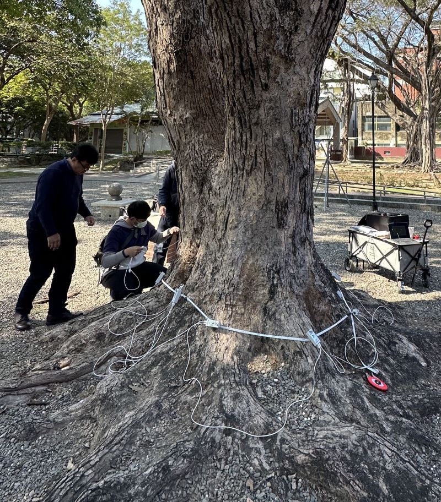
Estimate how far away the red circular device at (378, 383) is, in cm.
268.9
